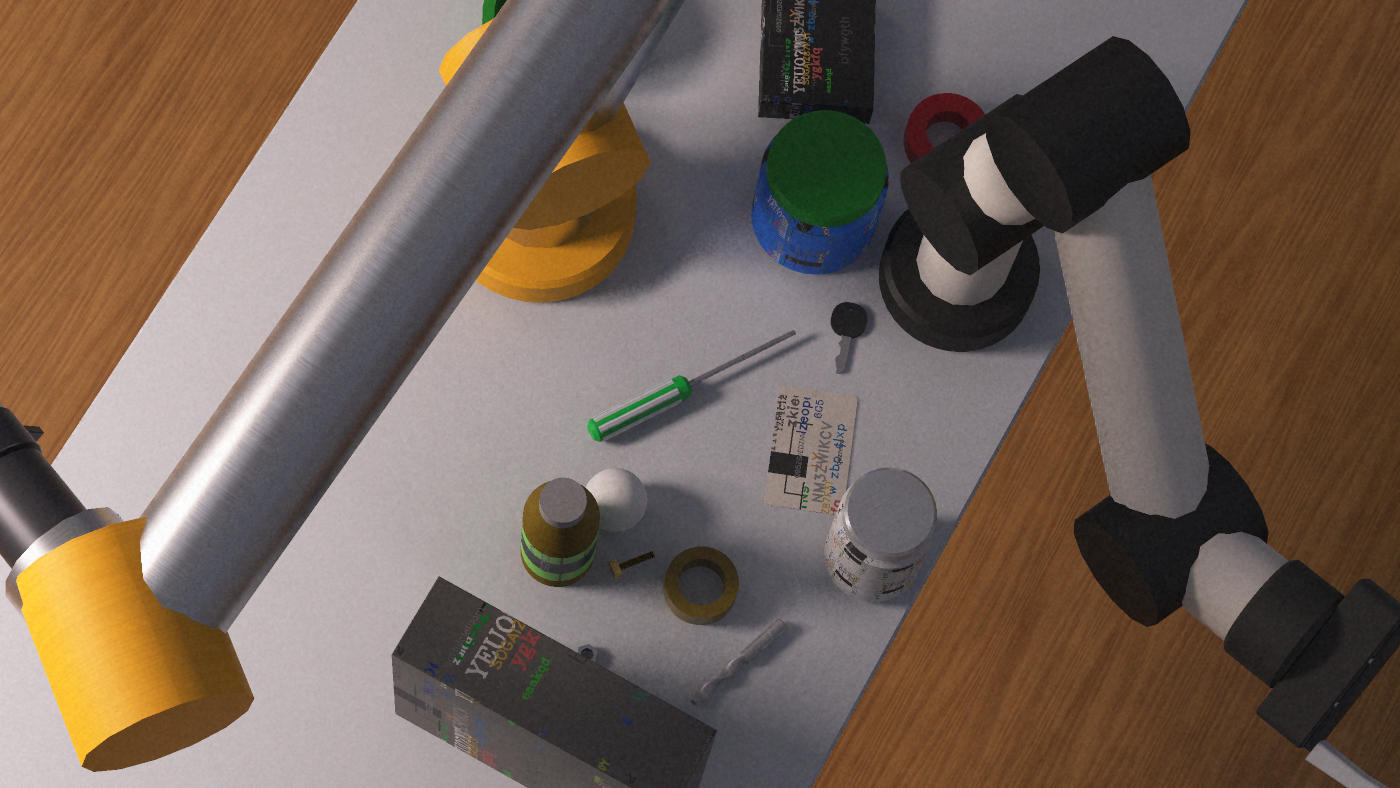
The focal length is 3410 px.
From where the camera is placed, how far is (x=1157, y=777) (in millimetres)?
3221

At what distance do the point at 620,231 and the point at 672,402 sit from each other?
122 millimetres

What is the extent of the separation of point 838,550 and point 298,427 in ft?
1.54

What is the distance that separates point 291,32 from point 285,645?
50.17 inches

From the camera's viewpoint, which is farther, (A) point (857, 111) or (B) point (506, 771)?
(A) point (857, 111)

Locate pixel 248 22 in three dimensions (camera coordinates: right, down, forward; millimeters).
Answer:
(-450, -370, 3405)

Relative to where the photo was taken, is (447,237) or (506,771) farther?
(506,771)

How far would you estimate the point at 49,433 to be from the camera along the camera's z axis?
3.25m

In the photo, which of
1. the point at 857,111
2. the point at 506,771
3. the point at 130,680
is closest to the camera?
the point at 130,680

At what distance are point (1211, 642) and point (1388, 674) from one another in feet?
0.57

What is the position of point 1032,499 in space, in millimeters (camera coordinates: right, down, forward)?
(321, 102, 3301)

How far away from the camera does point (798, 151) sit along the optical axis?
2.28 meters

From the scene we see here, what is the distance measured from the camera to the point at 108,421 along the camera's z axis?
2293mm

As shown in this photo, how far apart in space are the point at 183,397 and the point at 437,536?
19.7 centimetres

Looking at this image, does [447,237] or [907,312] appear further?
[907,312]

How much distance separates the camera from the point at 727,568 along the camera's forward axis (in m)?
2.27

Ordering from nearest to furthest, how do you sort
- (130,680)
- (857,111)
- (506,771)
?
(130,680) < (506,771) < (857,111)

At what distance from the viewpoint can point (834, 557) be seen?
2.25m

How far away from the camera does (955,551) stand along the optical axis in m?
3.28

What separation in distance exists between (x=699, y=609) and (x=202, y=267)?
41.6 centimetres

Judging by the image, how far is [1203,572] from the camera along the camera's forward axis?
209.4cm

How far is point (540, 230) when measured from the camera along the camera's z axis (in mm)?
2287

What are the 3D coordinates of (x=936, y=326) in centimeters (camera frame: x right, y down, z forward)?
(16.1, -4.6, 231.9)
